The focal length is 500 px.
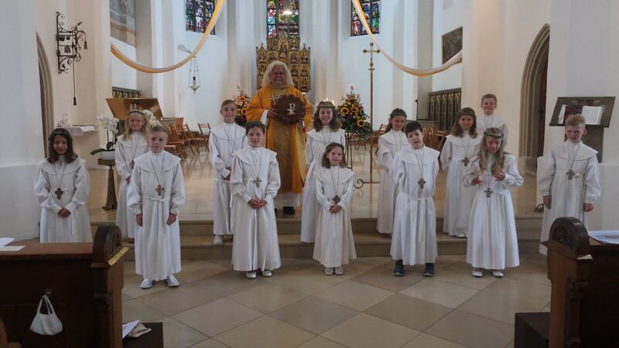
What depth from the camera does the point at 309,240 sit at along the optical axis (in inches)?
228

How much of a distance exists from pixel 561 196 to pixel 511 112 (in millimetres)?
6459

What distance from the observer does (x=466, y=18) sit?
1170 centimetres

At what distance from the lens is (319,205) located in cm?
562

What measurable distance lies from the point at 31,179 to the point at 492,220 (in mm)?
5339

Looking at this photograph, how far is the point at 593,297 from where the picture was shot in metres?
2.79

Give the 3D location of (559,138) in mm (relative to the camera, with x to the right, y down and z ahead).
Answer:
(3256, -459, 6461)

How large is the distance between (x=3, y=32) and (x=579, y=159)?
6.54 m

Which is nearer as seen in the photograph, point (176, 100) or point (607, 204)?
point (607, 204)

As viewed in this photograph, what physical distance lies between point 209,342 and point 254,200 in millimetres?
1680

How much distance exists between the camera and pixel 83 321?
8.56ft

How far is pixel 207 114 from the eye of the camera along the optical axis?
21.1 m

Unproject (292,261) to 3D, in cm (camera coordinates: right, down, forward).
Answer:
(-20, 102, 582)

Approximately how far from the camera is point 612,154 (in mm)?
5938

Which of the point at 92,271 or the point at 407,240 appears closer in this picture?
the point at 92,271

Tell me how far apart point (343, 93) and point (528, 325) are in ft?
63.9

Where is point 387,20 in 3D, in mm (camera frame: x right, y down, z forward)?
(3269, -6456, 20812)

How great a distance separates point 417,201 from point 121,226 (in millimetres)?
3454

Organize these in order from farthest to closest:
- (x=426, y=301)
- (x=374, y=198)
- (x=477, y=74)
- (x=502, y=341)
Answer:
(x=477, y=74) > (x=374, y=198) > (x=426, y=301) > (x=502, y=341)

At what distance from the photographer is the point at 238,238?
16.8ft

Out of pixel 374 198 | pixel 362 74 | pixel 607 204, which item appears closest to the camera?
pixel 607 204

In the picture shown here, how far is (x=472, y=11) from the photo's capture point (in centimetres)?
1136
